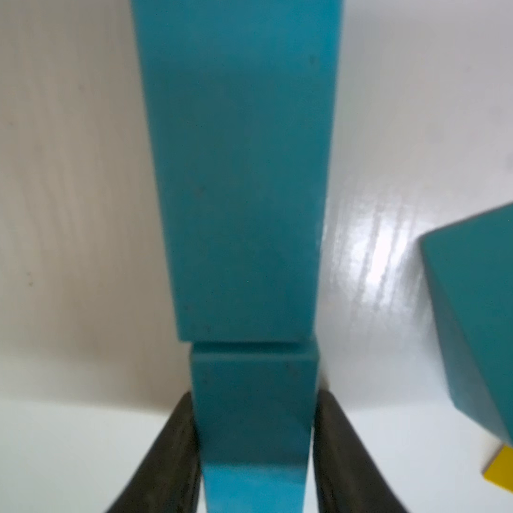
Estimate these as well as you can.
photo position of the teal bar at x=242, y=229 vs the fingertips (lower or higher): higher
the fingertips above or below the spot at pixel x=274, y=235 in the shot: below
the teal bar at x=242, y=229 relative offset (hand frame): left: 0.3 cm, up: 6.3 cm and back: 1.2 cm
